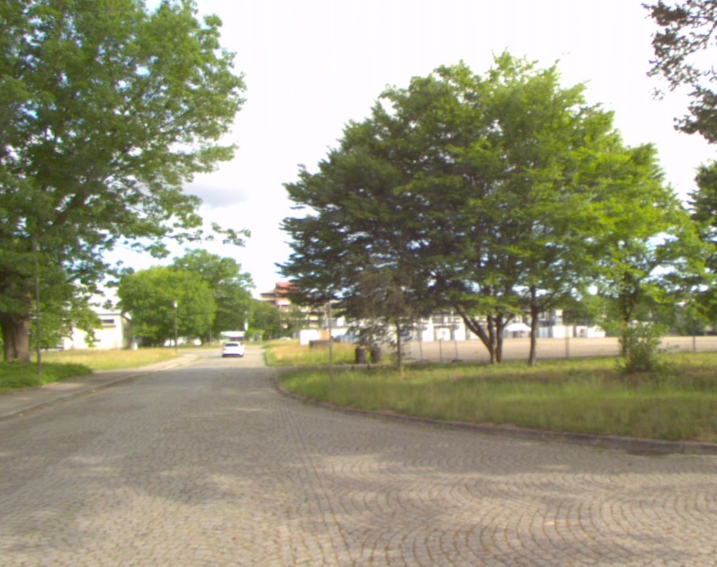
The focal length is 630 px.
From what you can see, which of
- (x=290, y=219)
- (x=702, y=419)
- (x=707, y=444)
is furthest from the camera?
(x=290, y=219)

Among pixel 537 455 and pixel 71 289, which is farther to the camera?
pixel 71 289

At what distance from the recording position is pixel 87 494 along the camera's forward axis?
23.6ft

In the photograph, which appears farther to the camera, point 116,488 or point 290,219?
point 290,219

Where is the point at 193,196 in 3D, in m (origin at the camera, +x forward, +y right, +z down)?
(26.04, -6.18, -3.26)

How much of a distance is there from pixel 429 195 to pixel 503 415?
10860 mm

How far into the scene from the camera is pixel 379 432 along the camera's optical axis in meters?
11.4

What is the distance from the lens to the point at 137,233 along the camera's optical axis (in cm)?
3072

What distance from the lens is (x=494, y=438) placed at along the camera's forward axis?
10122mm

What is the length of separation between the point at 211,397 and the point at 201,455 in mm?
9773

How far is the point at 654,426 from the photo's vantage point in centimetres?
914

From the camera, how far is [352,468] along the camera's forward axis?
26.2 feet

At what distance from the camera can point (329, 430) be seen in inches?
460

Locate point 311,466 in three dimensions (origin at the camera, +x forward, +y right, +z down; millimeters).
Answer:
(8282, -565, 2429)

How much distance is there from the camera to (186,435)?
11.5 metres

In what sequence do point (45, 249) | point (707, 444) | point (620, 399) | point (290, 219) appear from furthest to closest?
point (290, 219) > point (45, 249) > point (620, 399) > point (707, 444)

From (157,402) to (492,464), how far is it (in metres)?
11.5

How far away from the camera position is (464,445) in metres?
9.74

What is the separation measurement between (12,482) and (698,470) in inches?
335

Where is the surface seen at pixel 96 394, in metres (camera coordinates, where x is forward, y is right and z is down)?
(22.20, -8.55, 3.80)

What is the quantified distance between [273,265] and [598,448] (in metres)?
18.4

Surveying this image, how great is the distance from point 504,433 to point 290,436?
3729 millimetres

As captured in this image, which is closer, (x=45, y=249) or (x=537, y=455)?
(x=537, y=455)
